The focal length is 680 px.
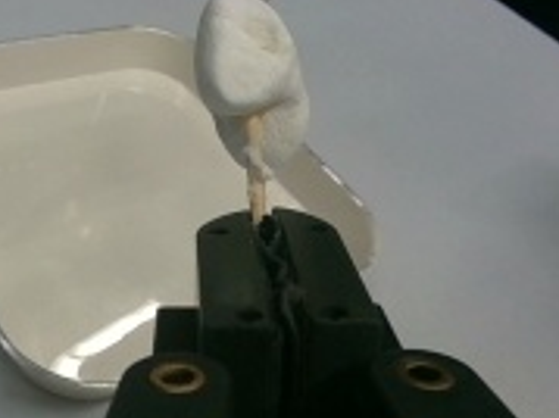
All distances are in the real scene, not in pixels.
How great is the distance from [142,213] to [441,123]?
7.88 inches

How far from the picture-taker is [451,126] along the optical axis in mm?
387

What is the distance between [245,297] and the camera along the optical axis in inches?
3.27

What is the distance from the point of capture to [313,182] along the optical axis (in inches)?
10.93

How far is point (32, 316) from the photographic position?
0.654ft

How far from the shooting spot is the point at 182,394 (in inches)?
2.68

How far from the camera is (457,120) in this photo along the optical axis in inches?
15.48

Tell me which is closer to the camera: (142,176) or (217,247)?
(217,247)

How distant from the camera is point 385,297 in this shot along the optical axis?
0.268 meters

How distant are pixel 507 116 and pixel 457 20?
0.109 m

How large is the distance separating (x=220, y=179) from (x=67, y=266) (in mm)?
81

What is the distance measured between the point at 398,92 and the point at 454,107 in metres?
0.037

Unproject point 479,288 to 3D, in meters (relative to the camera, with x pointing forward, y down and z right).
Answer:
(0.296, 0.034, 0.083)

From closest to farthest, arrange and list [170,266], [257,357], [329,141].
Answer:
[257,357]
[170,266]
[329,141]

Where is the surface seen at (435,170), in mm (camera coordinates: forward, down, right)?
(349, -19, 76)

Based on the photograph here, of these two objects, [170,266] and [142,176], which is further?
[142,176]

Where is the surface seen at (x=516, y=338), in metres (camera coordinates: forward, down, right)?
(0.282, 0.053, 0.094)

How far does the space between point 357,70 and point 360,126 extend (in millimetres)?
53

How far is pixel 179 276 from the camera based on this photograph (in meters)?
0.234

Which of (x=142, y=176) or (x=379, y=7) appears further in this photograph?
(x=379, y=7)

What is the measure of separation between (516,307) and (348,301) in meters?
0.234

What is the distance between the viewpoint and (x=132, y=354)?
0.671 feet

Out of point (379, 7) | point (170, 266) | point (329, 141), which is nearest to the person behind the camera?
point (170, 266)
